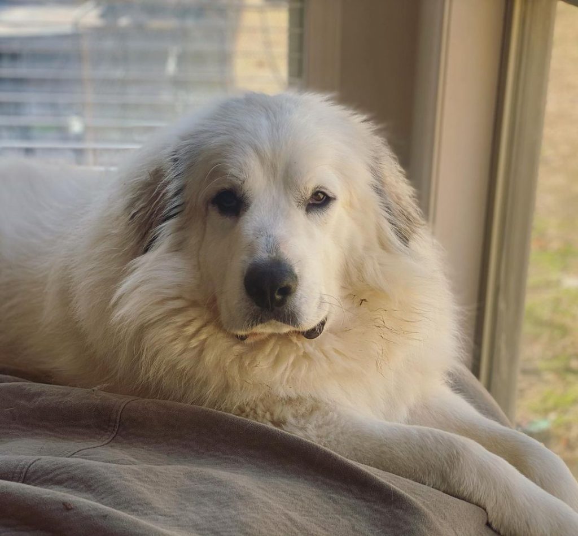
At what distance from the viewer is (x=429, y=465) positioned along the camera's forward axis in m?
1.34

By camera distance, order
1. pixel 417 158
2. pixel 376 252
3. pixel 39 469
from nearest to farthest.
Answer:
pixel 39 469 < pixel 376 252 < pixel 417 158

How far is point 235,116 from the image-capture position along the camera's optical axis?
1.67 m

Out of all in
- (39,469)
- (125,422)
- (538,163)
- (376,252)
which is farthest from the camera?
(538,163)

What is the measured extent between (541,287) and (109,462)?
5.46ft

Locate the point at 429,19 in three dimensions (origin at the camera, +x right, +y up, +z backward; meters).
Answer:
(0.61, 1.08, -2.77)

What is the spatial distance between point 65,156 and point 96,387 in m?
2.11

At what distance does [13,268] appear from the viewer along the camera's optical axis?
206cm

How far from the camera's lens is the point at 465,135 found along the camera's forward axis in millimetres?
2564

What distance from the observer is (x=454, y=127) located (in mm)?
2570

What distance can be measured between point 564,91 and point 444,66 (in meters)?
0.59

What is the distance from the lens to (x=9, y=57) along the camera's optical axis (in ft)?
11.0

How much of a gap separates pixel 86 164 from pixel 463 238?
2.01 m

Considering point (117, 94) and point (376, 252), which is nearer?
point (376, 252)

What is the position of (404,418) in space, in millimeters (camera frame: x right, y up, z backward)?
(304, -396, -1679)

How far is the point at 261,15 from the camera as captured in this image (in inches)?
124

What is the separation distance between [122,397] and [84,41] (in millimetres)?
2345

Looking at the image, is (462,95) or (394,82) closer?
(462,95)

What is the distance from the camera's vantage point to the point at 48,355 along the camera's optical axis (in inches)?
74.1

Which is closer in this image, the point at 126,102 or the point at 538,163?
the point at 538,163

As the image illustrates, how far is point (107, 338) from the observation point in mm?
1689

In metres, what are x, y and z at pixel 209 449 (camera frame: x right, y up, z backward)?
(-0.17, -0.38, -1.35)

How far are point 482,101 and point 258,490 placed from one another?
75.4 inches
